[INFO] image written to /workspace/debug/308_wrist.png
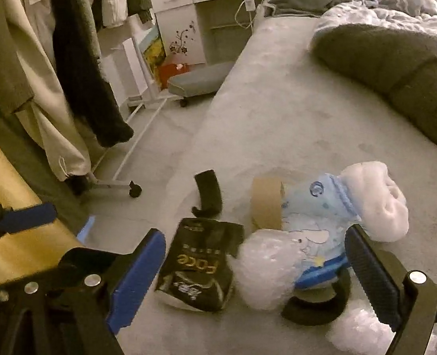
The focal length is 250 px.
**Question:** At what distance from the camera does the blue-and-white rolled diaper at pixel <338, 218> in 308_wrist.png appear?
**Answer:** 14.6cm

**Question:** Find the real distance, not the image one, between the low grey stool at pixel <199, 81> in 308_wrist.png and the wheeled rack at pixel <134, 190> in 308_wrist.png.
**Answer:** 72.7cm

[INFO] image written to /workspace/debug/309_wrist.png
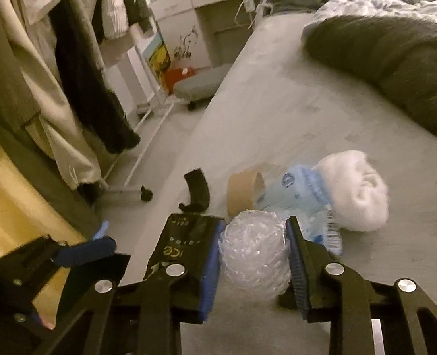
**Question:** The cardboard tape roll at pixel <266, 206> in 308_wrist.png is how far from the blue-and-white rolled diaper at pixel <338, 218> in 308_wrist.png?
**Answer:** 5.0cm

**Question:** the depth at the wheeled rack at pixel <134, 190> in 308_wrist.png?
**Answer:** 88.2cm

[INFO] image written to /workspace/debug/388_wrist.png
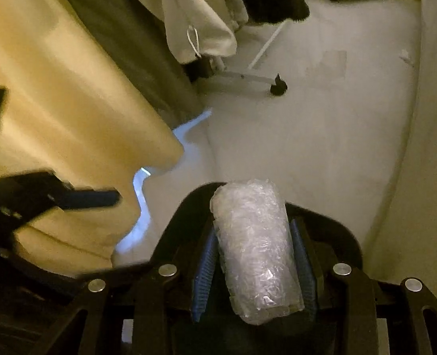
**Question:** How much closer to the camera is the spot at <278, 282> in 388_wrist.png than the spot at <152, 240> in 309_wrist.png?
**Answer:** 15.1cm

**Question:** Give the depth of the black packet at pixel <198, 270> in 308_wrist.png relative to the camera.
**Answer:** 16.2cm

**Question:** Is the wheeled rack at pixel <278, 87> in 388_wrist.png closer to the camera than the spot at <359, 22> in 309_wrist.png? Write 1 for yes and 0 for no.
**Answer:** 0

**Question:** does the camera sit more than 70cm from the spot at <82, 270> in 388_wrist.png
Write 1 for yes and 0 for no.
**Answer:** 0

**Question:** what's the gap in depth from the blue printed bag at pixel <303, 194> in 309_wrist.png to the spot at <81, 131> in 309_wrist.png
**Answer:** 47.9cm

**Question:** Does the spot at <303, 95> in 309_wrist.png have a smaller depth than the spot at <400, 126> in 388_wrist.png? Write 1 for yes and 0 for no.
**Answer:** 1

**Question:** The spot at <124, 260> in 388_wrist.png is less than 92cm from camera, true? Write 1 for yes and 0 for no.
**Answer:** 1

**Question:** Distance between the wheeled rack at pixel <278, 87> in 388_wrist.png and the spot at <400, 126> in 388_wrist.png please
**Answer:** 35.1cm

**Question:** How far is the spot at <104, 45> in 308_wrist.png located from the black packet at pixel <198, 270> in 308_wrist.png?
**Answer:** 120.4cm

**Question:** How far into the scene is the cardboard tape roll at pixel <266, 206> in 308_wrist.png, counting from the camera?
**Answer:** 16.5cm

